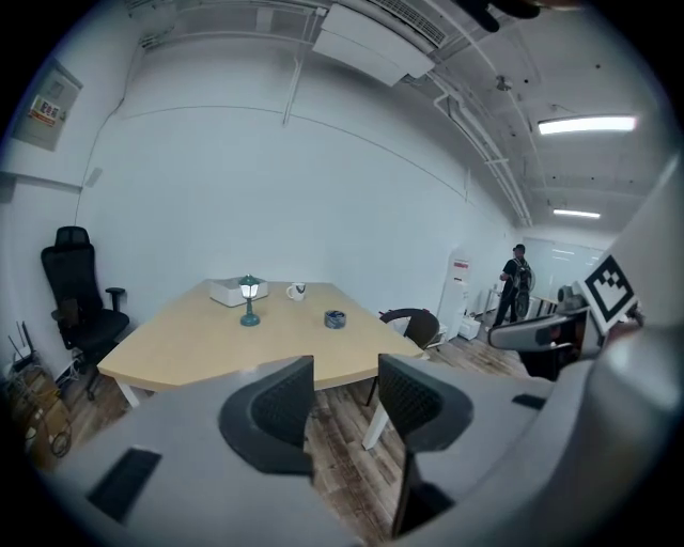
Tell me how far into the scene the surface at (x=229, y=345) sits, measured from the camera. 40.5 centimetres.
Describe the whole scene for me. A robot gripper faces a table in a white-walled room, with a small lantern-style lamp, a white box, a mug and a dark round object on it. A black office chair is on the left, and another chair is by the right side of the table. Farther back on the right, a person in dark clothes is standing under ceiling lights.
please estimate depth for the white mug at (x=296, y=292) 84.1 centimetres.
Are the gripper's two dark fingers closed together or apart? The two fingers are apart, with a gap between them.
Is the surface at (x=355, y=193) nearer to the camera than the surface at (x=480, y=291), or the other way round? The surface at (x=355, y=193).
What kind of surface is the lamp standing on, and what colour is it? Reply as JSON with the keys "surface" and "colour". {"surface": "table", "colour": "light tan"}
